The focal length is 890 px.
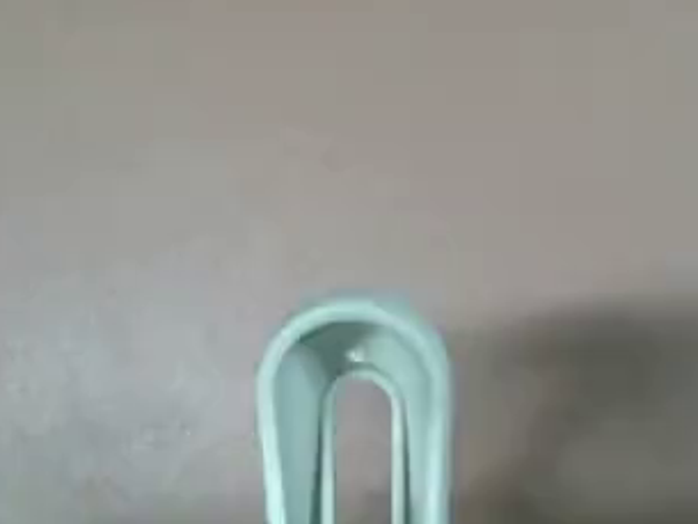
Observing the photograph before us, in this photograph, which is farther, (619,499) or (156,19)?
(156,19)

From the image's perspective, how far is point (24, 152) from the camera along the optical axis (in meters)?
0.268

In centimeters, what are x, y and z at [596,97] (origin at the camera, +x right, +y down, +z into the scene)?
(7.1, -4.7, 25.3)

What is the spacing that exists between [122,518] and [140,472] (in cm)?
1.3

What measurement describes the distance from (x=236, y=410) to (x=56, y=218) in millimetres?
77

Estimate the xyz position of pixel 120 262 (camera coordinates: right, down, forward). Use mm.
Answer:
(-65, 0, 260)

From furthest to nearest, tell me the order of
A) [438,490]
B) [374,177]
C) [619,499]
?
1. [374,177]
2. [619,499]
3. [438,490]

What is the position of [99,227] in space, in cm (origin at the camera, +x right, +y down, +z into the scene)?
(-7.1, -1.0, 26.2)

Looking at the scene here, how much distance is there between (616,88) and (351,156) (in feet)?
0.259

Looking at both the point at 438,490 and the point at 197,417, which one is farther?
the point at 197,417

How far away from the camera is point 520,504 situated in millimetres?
239

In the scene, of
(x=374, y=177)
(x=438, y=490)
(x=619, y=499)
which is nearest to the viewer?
(x=438, y=490)

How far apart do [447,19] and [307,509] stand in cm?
16.3

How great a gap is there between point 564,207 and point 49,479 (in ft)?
0.538

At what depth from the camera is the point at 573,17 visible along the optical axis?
0.258 meters

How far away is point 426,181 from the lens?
254mm

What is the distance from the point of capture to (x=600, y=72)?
254 millimetres

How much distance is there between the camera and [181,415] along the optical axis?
0.824 feet

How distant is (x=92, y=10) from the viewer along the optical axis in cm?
27.2

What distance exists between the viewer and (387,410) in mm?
242

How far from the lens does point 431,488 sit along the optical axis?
144 mm

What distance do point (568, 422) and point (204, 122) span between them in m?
0.135

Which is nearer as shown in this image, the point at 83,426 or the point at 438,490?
the point at 438,490
